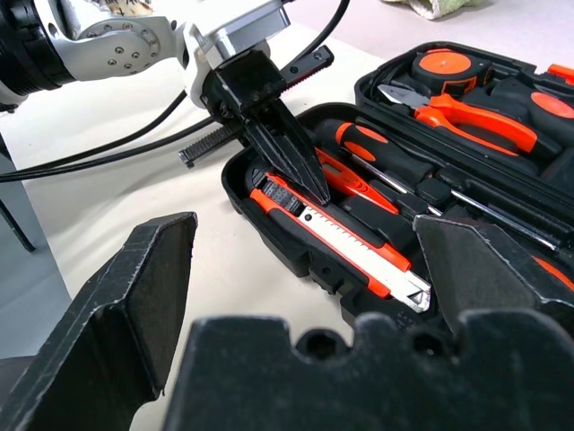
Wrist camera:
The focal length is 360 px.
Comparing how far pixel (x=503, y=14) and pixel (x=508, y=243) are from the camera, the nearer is pixel (x=508, y=243).
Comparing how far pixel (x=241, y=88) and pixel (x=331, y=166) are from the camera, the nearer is pixel (x=241, y=88).
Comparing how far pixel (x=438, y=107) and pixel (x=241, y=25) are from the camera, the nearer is pixel (x=241, y=25).
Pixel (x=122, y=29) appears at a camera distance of 8.8 in.
